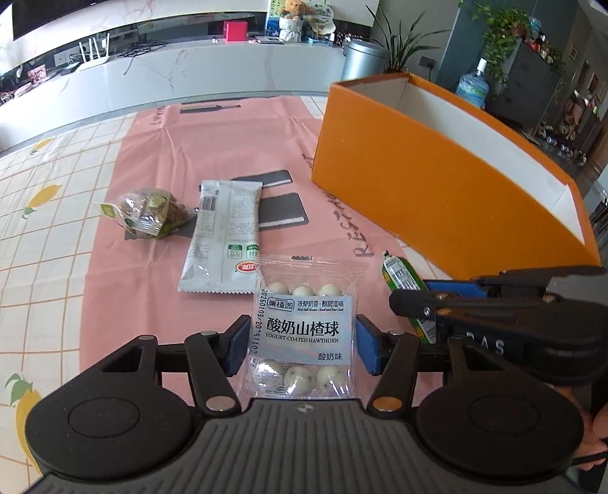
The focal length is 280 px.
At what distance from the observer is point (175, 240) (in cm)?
23.4

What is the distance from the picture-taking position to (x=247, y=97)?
1.410m

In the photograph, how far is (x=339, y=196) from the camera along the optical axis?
0.972ft

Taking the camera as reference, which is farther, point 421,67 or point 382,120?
point 421,67

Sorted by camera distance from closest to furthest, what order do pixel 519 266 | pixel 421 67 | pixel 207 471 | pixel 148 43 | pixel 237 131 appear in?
1. pixel 207 471
2. pixel 519 266
3. pixel 237 131
4. pixel 148 43
5. pixel 421 67

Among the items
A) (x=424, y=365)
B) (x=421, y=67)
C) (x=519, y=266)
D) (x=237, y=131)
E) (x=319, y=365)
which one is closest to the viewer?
(x=424, y=365)

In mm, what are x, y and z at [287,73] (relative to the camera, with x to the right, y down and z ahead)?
(-96, -1025, 1452)

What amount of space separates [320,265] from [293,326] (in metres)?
0.041

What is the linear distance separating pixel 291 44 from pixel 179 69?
2.094 feet

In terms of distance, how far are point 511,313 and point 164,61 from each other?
168.2 centimetres

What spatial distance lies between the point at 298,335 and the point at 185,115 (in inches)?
15.52

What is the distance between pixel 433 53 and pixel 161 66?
6.640 ft

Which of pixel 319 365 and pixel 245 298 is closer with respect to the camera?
pixel 319 365

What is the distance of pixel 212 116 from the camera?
1.267 ft

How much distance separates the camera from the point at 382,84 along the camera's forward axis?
0.306m

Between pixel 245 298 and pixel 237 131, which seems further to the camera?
pixel 237 131

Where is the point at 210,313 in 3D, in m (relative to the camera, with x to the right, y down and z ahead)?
(-0.069, 0.048, 0.197)

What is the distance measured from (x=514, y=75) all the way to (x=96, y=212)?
2.971 meters

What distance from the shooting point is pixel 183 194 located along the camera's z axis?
27.2cm

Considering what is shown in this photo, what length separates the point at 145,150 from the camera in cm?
31.5

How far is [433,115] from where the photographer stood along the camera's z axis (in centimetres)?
36.1

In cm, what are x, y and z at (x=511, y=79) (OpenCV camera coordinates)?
(185.8, -152.3, 170.4)

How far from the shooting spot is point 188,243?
0.765ft
